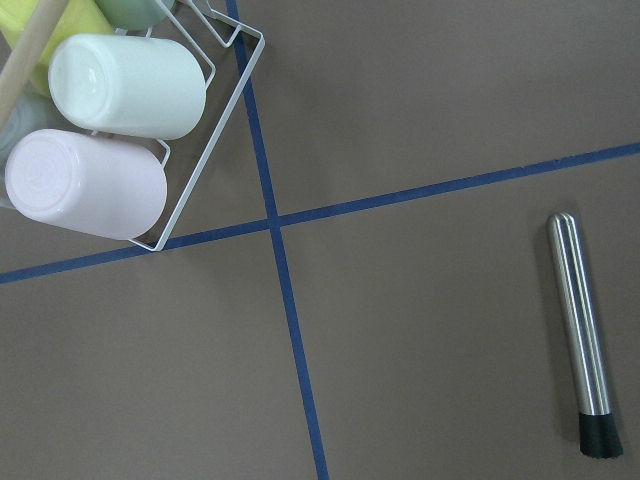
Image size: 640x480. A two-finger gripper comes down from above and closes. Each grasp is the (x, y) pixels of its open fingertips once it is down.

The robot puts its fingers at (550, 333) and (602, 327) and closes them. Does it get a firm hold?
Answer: Yes

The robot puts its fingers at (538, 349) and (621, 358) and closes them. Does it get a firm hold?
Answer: Yes

